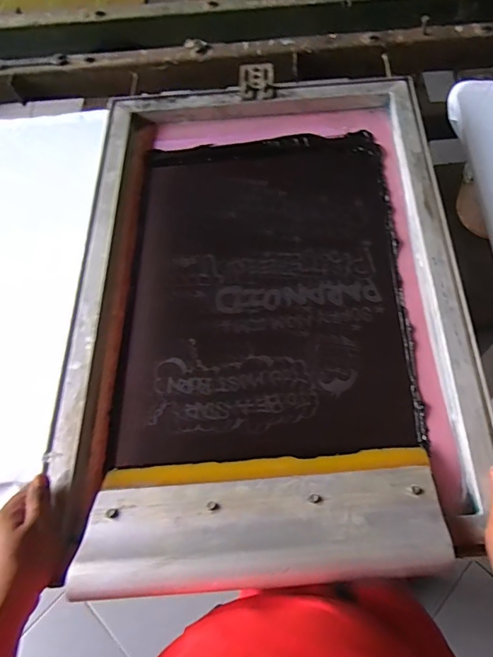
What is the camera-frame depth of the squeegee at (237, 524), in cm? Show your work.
Edges: (75, 554), (446, 524)
Actual span across the view ≈ 35.7 cm
Apparent span = √((446 − 75)² + (554 − 524)²) = 372 px
Focal length ≈ 460 px
Distance from the camera = focal length × actual span / apparent span = 460 × 35.7 / 372 = 44.1 cm
